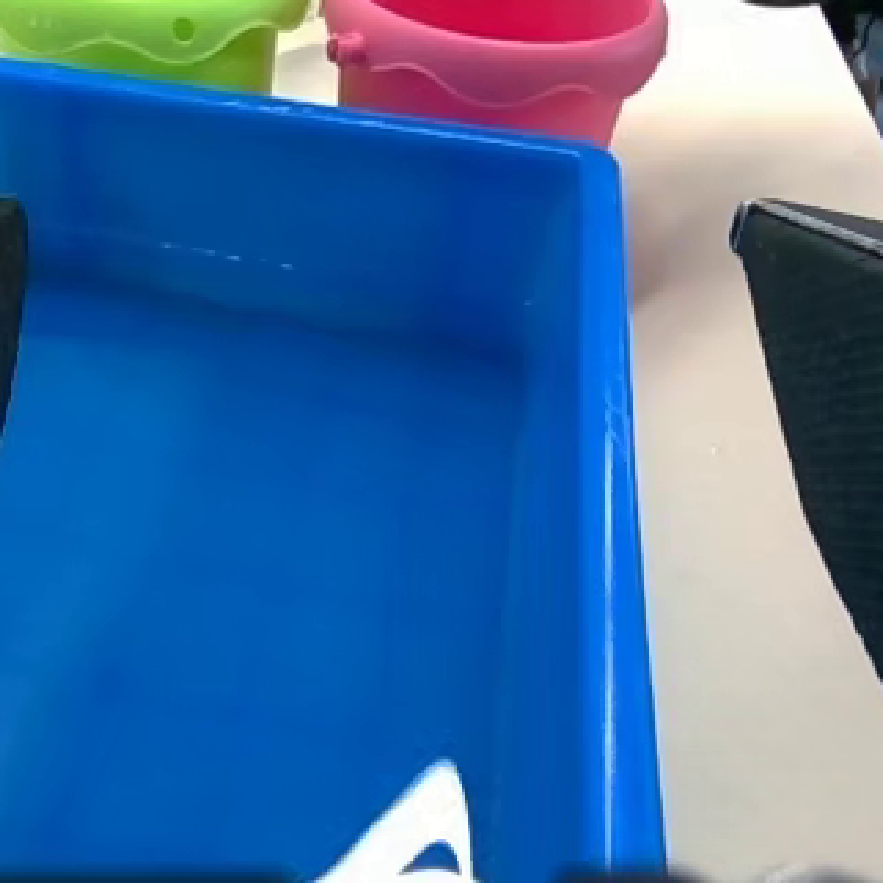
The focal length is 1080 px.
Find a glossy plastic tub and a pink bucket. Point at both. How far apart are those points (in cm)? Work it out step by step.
Glossy plastic tub: at (309, 535), depth ≈ 25.5 cm
Pink bucket: at (480, 61), depth ≈ 31.5 cm
Offset across the image ≈ 13.4 cm
Depth offset = 31.5 − 25.5 = 6.0 cm
Distance = √(offset across the image² + depth offset²) = √(13.4² + 6.0²) = 14.7 cm
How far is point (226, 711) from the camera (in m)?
0.216
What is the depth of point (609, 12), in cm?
37.2
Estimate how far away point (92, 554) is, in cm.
24.7
